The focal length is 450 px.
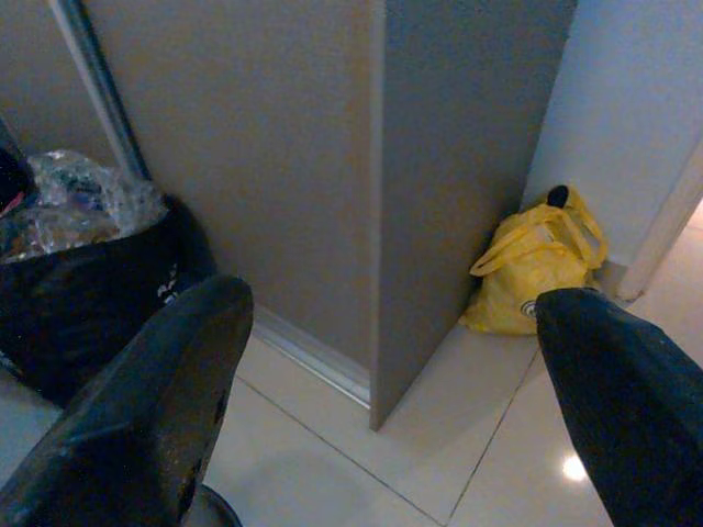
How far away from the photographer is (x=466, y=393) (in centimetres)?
87.5

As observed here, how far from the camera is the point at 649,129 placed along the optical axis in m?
0.838

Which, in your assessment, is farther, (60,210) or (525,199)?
(525,199)

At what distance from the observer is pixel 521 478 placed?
76.3cm

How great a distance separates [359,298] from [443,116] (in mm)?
286

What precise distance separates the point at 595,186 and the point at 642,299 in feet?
1.015

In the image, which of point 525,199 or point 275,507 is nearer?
point 275,507

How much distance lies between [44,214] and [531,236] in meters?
0.896

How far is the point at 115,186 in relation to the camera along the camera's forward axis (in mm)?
799

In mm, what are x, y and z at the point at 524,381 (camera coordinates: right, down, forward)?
(336, 237, 890)

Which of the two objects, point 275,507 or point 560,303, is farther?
point 275,507

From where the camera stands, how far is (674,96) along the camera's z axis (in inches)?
31.09

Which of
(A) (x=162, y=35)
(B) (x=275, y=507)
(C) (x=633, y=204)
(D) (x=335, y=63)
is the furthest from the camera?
(C) (x=633, y=204)

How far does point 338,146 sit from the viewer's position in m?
0.501

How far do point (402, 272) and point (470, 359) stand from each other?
1.362ft

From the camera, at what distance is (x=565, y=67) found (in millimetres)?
862

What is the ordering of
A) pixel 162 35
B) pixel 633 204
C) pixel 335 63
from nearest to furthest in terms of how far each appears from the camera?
pixel 335 63
pixel 162 35
pixel 633 204

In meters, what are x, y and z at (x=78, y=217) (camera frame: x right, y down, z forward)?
(-0.491, -0.079, 0.787)

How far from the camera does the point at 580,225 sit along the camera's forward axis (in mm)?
941

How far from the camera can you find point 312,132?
0.524 metres

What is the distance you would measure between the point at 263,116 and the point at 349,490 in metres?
0.611

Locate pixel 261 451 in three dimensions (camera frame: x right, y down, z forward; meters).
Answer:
(-0.169, 0.341, 0.804)

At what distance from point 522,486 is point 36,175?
1020 millimetres
